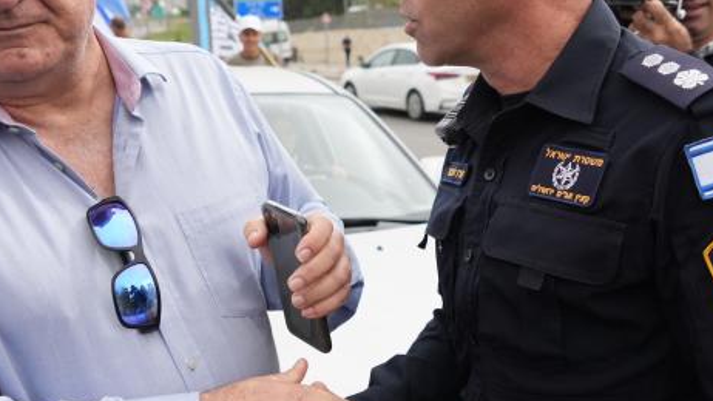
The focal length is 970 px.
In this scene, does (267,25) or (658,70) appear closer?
(658,70)

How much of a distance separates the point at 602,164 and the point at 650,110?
112mm

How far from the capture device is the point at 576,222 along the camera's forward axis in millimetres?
1438

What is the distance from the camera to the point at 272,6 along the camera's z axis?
716 inches

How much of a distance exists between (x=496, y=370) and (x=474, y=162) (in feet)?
1.23

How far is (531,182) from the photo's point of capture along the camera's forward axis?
1526 millimetres

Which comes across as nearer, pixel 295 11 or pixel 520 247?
pixel 520 247

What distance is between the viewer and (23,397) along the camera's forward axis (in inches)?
59.5

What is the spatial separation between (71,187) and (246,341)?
0.40m

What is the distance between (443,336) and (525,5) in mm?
665

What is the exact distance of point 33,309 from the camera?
4.94 ft

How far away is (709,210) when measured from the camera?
1.35 metres

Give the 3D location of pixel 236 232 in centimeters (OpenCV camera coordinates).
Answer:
(-22, 6, 176)

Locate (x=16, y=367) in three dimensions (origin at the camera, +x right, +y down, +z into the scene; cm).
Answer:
(-53, 26, 152)

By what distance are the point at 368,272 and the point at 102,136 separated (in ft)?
5.54

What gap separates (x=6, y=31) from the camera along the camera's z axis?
62.7 inches

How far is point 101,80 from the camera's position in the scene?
5.96 ft

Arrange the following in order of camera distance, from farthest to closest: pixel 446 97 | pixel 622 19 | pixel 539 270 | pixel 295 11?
pixel 295 11
pixel 446 97
pixel 622 19
pixel 539 270

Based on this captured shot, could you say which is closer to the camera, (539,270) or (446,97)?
(539,270)

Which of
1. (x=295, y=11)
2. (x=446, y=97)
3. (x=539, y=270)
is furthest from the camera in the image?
(x=295, y=11)

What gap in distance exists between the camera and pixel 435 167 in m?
4.40

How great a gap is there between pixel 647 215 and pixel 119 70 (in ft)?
3.27

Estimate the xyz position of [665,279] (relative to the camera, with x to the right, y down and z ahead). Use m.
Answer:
(0.45, 0.12, 1.41)
